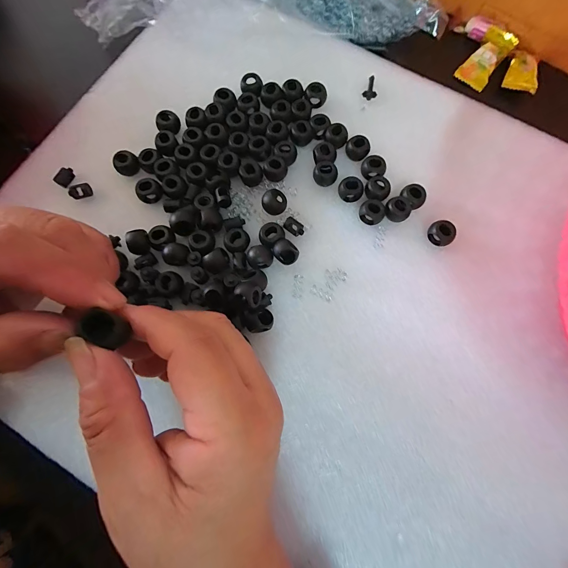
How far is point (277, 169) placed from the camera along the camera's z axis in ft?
0.74

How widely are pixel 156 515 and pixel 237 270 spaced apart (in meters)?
0.14

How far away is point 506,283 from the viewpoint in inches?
8.29

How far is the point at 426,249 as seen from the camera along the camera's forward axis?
216mm

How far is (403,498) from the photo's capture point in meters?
0.18

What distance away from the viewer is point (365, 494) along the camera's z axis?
0.18 metres

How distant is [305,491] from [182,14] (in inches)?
14.40

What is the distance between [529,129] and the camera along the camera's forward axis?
0.797ft

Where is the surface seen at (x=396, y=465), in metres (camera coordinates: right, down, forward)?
(0.069, 0.111, 0.183)

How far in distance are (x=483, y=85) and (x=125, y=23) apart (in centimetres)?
30.9

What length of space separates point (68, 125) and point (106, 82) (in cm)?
4.9

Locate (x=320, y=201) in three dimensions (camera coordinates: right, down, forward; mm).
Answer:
(28, -61, 230)

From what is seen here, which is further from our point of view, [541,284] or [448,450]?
[541,284]

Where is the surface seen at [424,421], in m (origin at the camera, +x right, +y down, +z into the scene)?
(0.088, 0.086, 0.189)

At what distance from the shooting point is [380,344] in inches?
7.93

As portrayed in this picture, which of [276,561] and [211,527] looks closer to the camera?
[211,527]

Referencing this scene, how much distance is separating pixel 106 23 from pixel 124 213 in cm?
17.5

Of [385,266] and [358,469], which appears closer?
[358,469]

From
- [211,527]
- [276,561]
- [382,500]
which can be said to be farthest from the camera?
[382,500]

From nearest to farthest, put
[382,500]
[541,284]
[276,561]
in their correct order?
[276,561], [382,500], [541,284]

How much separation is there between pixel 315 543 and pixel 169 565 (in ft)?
0.35

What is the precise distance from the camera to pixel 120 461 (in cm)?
10.2

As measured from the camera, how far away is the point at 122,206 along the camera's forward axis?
230 millimetres
